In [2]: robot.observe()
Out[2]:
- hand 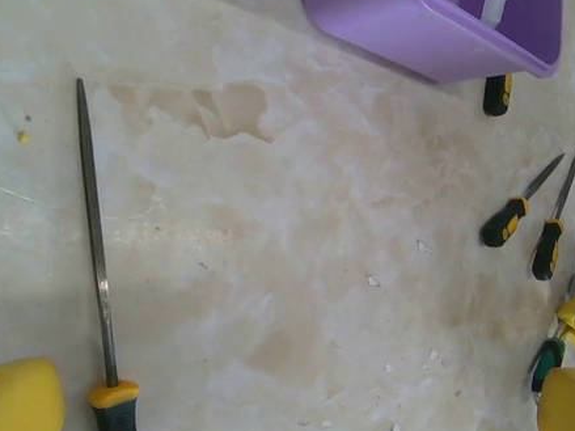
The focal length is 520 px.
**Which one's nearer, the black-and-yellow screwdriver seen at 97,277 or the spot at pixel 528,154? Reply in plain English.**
In this photo, of the black-and-yellow screwdriver seen at 97,277 and the spot at pixel 528,154, the one closer to the camera is the black-and-yellow screwdriver seen at 97,277.

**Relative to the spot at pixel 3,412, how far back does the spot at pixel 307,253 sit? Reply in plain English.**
The spot at pixel 307,253 sits deeper in the scene than the spot at pixel 3,412, by 0.184 metres.

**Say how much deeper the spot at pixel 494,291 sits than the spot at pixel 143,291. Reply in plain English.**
How much farther the spot at pixel 494,291 is than the spot at pixel 143,291 from the camera: 0.184 metres.

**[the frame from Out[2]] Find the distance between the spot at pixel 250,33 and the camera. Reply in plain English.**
The estimated depth of the spot at pixel 250,33 from the camera is 0.238 metres.

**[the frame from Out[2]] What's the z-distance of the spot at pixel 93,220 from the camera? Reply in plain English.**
The depth of the spot at pixel 93,220 is 0.190 metres.

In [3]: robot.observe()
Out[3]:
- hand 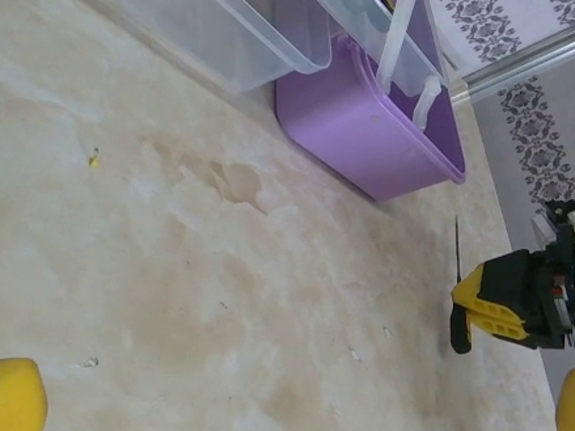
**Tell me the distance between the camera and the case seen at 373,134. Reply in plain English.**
The case seen at 373,134 lies at roughly 0.324 metres from the camera.

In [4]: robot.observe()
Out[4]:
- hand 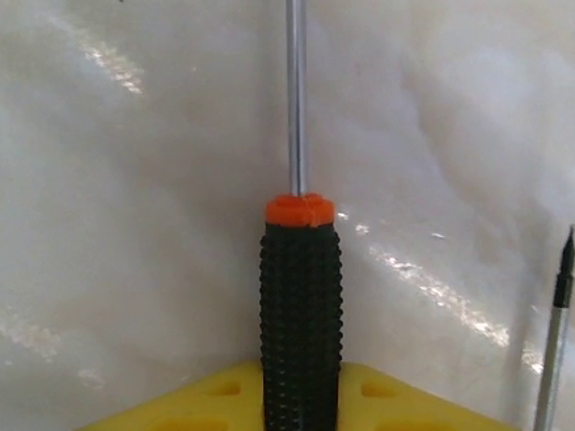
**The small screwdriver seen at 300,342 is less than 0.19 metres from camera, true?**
Yes

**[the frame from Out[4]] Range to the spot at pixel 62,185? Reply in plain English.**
The spot at pixel 62,185 is at a depth of 0.086 metres.

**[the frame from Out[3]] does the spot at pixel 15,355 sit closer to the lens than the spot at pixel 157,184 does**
Yes

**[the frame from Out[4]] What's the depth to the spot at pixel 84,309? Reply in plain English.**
The range from the camera to the spot at pixel 84,309 is 0.090 metres.

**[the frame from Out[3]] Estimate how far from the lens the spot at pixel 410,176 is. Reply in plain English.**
The spot at pixel 410,176 has a depth from the camera of 0.373 metres.

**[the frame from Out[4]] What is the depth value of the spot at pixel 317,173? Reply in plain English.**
Relative to the camera, the spot at pixel 317,173 sits at a depth of 0.090 metres.

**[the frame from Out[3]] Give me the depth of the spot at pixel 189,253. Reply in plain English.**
The spot at pixel 189,253 sits 0.234 metres from the camera.

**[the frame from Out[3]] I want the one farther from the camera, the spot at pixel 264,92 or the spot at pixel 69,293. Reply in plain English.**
Between the spot at pixel 69,293 and the spot at pixel 264,92, the one that lies farther from the camera is the spot at pixel 264,92.

